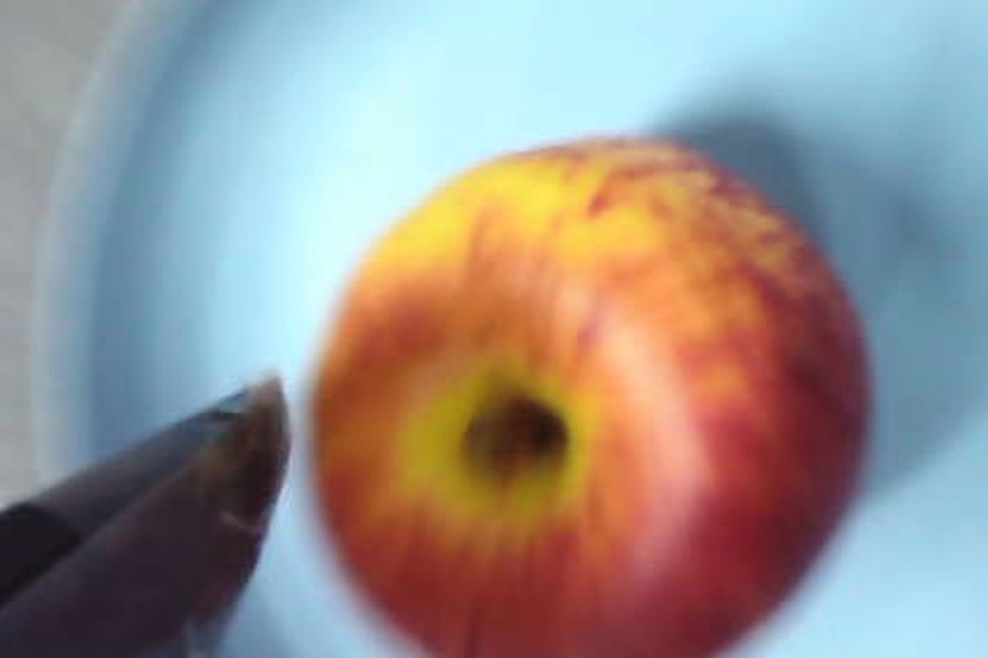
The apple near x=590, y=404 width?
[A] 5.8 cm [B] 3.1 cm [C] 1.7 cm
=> A
